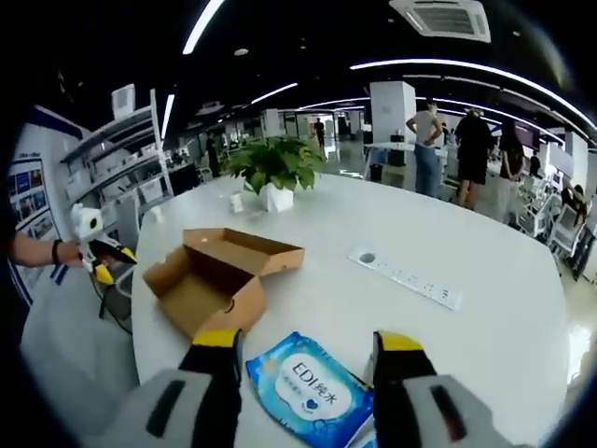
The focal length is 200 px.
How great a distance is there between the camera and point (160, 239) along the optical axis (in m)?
0.71

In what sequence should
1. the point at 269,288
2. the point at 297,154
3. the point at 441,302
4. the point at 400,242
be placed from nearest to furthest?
the point at 441,302 → the point at 269,288 → the point at 400,242 → the point at 297,154

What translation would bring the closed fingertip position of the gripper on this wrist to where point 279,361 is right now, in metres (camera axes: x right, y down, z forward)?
(-0.050, 0.116, 0.111)

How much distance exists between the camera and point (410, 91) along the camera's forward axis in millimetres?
3720

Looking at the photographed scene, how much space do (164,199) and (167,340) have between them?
6.647ft

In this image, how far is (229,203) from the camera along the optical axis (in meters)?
0.97

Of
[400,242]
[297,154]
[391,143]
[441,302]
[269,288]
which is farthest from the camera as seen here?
[391,143]

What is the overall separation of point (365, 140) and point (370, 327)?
19.600 feet

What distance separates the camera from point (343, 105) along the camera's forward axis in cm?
520.0

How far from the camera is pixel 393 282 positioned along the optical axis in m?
0.40

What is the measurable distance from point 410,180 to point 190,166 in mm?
3562

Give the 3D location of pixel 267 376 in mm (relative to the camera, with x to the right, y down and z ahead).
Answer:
(-55, 186, 220)

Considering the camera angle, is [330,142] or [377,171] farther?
[330,142]

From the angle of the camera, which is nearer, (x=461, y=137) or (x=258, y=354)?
(x=258, y=354)

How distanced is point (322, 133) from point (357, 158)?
5.371ft

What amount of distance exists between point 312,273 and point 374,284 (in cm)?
14.5

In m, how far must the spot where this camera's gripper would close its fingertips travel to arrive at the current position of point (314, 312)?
0.24

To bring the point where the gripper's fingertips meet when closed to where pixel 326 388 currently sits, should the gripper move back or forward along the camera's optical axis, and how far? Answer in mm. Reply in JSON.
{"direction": "forward", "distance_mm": 74}

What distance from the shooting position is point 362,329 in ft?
1.02

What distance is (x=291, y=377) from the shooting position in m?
0.22

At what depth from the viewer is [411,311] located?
32.3 cm

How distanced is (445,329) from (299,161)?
2.100 ft

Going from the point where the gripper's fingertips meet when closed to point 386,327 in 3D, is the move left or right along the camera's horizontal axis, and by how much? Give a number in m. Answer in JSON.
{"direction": "right", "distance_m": 0.130}

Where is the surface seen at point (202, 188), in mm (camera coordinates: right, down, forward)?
(-863, -436, 1427)

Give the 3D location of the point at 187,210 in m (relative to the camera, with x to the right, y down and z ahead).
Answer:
(-0.707, -0.178, 0.995)

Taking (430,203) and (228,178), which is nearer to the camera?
(430,203)

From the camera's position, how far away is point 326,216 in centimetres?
70.1
